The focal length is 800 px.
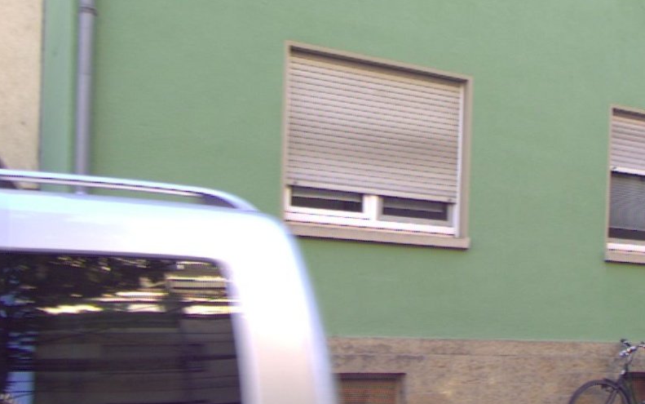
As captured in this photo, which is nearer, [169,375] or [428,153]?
[169,375]

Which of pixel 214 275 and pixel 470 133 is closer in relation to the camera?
pixel 214 275

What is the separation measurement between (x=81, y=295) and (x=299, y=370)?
0.59m

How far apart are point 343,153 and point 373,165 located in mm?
320

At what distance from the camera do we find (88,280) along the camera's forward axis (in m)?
2.18

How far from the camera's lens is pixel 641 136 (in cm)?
915

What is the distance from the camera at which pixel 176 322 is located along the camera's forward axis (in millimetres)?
2141

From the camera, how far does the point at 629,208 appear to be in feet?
29.6

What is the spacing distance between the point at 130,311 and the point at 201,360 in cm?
24

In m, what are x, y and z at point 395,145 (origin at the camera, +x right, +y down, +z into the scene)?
(0.71, -0.51, 7.85)

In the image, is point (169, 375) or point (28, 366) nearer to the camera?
point (28, 366)

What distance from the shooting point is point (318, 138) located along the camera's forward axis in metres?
7.55

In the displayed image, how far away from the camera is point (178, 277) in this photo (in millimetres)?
2136

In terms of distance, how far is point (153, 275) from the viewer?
85.8 inches

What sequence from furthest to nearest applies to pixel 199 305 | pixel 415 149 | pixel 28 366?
1. pixel 415 149
2. pixel 199 305
3. pixel 28 366

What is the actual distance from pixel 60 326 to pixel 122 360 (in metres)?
0.17

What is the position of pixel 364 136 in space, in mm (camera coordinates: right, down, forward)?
(410, -581, 7733)

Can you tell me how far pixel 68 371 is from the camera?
205cm

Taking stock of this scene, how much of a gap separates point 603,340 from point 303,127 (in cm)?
400

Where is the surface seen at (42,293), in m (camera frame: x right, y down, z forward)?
(-0.71, 0.23, 2.09)

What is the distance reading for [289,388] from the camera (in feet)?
6.83

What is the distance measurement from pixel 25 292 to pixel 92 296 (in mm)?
168

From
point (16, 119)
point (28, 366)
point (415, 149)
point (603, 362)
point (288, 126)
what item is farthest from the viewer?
point (16, 119)
